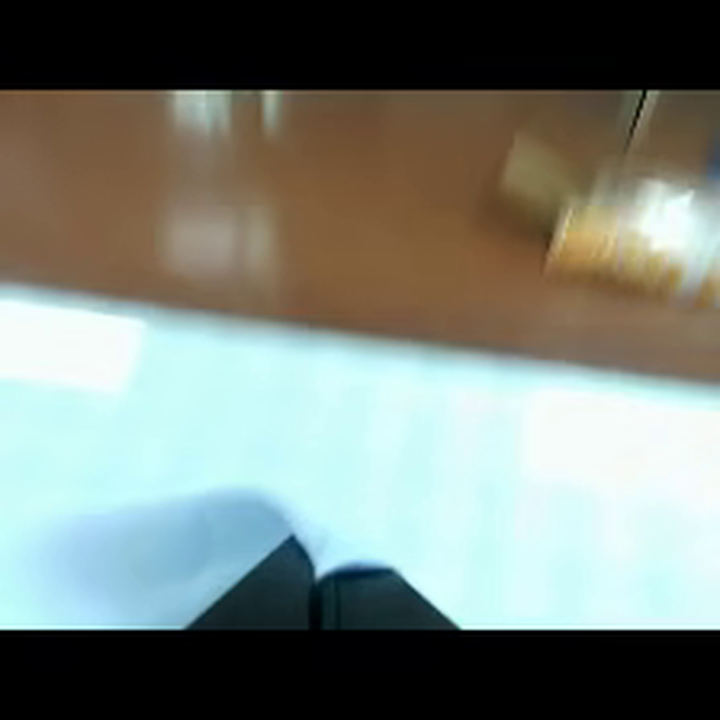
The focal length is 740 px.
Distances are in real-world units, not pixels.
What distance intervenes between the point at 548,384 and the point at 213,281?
43.0 centimetres

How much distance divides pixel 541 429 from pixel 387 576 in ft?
2.178

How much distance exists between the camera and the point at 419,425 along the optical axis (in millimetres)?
787

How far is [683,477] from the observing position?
0.745m

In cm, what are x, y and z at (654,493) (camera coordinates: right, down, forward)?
(34.0, 9.3, 73.4)

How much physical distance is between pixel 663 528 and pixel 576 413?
147 millimetres

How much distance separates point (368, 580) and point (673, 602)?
61.7 cm

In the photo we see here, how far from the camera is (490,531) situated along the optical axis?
71.0cm

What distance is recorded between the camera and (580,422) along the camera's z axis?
784 mm

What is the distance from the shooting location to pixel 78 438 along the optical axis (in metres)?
0.786

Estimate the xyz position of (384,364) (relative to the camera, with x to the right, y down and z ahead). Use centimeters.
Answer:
(8.1, -4.0, 83.6)

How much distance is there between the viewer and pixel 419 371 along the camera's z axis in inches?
32.68

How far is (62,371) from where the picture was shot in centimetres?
84.6

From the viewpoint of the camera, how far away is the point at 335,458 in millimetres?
765

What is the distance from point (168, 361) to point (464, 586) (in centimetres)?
41.2

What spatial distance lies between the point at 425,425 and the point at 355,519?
13.6cm

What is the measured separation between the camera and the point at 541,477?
74.5 cm

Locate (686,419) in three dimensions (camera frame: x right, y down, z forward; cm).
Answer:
(39.9, 2.0, 78.8)
